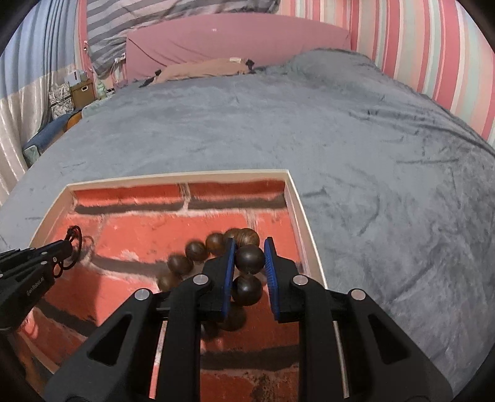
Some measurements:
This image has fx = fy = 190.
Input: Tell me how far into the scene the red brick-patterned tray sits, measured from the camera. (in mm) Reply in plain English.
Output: The camera's distance to the red brick-patterned tray comes out to 189 mm.
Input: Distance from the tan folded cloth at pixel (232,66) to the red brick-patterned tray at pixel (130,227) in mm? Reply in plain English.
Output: The actual distance between the red brick-patterned tray at pixel (130,227) and the tan folded cloth at pixel (232,66) is close to 1350 mm.
